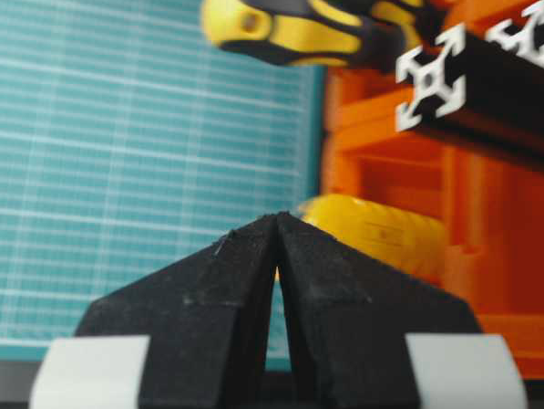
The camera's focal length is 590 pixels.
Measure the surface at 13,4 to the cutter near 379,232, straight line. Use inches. 11.5
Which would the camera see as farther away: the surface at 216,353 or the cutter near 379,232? cutter near 379,232
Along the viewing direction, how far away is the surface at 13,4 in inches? 15.0
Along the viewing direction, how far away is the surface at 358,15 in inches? 9.7
